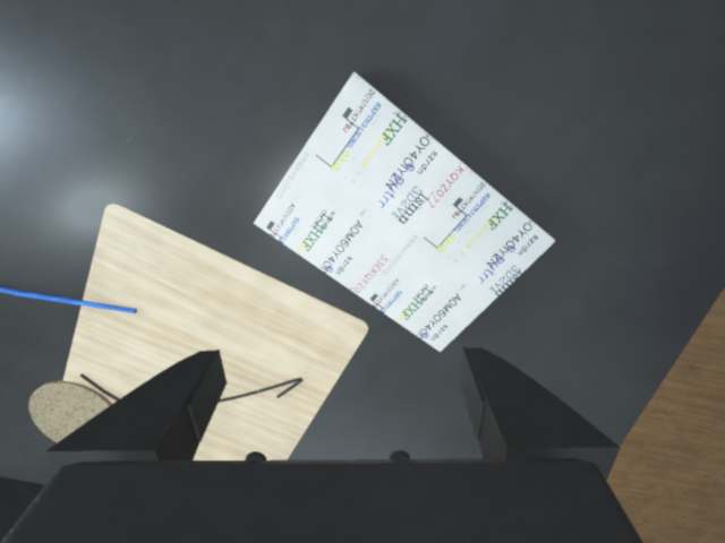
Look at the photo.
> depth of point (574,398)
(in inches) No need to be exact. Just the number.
16
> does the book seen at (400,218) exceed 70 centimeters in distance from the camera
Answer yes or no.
No
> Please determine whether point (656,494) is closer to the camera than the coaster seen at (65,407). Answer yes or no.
No
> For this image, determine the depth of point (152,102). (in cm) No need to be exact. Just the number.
31
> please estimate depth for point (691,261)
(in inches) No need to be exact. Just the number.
13
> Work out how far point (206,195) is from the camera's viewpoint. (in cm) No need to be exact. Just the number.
34
